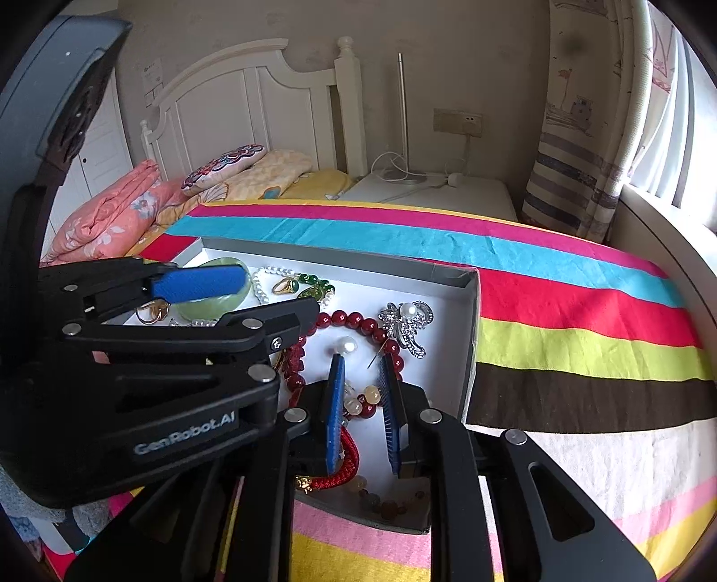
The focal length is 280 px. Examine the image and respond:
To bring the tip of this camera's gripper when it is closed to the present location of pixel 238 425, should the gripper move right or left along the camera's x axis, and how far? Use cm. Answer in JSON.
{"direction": "left", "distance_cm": 3.1}

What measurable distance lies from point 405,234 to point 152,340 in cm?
26.9

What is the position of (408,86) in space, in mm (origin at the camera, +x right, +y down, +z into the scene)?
(167, -734, 755)

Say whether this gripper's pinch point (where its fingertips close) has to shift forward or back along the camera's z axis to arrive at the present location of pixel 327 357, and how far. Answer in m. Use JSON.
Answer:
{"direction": "forward", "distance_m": 0.047}

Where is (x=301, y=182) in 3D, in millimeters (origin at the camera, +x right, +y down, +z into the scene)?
(-215, -410, 929)

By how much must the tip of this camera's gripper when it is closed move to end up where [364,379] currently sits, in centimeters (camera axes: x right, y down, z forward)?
(0.1, 1.4, 3.3)

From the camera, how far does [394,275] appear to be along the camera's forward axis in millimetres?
213

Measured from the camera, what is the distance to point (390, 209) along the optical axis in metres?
0.346

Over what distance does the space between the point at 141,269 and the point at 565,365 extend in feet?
0.861

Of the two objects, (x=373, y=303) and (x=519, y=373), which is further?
(x=373, y=303)

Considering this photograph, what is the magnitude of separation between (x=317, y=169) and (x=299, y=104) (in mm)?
295

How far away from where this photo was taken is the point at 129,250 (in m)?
0.800

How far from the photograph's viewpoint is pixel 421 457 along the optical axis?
0.065m

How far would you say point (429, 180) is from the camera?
2.792ft

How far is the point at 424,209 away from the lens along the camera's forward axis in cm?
34.0

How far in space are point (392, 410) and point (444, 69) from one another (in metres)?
1.033

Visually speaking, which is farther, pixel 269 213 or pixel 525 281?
pixel 269 213

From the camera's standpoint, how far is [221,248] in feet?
0.887

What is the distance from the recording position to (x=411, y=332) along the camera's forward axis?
0.174 meters

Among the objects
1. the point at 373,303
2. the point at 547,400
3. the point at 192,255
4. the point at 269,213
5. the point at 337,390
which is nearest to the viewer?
the point at 337,390

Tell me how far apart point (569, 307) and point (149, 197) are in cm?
135.9

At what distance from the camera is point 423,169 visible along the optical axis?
946mm

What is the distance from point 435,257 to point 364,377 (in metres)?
0.145

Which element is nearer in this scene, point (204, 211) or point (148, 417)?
point (148, 417)

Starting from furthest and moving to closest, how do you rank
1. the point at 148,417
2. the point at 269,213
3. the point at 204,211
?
the point at 204,211 → the point at 269,213 → the point at 148,417

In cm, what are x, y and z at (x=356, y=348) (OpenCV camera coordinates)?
(-0.3, 3.5, 18.0)

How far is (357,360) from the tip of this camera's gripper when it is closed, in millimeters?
45
